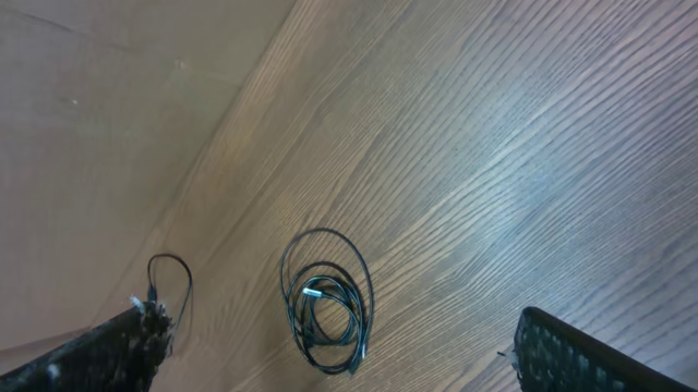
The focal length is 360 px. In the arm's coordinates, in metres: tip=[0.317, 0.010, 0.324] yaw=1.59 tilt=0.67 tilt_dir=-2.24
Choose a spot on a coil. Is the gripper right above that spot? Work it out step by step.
Coil: at (325, 300)
Spot straight below the gripper: (511, 222)
Gap right in the image ≈ -0.249 m
Gap up in the image ≈ -0.130 m
Image right, in the arm's axes = (cos(yaw), sin(yaw)) = (cos(1.59), sin(1.59)) = (-0.019, 1.000)
Image up, in the arm's axes = (-sin(yaw), cos(yaw)) = (-1.000, -0.019)
Move = gap right × image right + gap up × image up = -0.249 × (-0.019, 1.000) + (-0.130) × (-1.000, -0.019) = (0.135, -0.247) m
Target = tip + move = (0.317, 0.010) + (0.135, -0.247) = (0.452, -0.237) m
Distance to move = √(0.135² + (-0.247)²) = 0.281 m
Lined up (within 0.02 m)? 0.281 ≥ 0.02, so no
